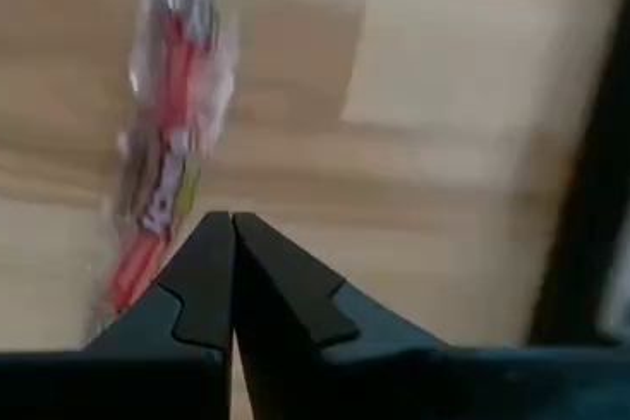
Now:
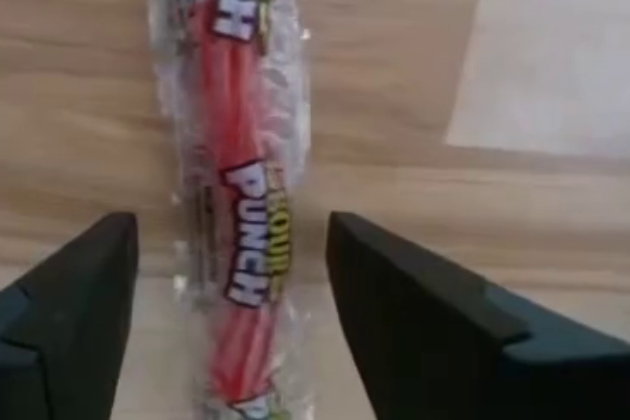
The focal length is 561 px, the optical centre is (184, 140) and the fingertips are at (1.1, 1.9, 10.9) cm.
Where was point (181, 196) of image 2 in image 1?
[128, 146]
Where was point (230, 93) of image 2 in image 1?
[180, 80]
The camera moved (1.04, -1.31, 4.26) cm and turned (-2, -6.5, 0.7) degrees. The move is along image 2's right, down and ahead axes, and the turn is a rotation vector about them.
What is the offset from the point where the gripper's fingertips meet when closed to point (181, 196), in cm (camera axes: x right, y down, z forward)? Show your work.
Same point in image 1: (128, 146)
Lens distortion: small
With the camera's turn undone = (128, 146) rotated by (2, 6.5, -0.7) degrees = (192, 127)
Shift in y = 127 - 196 = -69 px
Pixels from centre = 127 - 140 = -13 px
Depth = (focal length * move down - pixels from centre * move ahead) / shift = (561 * (-1.31) - (-13) * 4.26) / (-69) = (-734.91 - (-55.38)) / (-69) = -679.53 / (-69) = 9.8 cm
Right of the camera = (x - centre x) * depth / focal length = (181 - 184) * 9.8 / 561 = -0.1 cm
Down from the camera = (y - centre y) * depth / focal length = (196 - 140) * 9.8 / 561 = 1.0 cm
Offset = (right, down, depth) - fingertips = (-0.1, 1.0, 9.8) - (1.1, 1.9, 10.9) = (-1.2, -0.9, -1.1) cm
Between the fingers? maybe
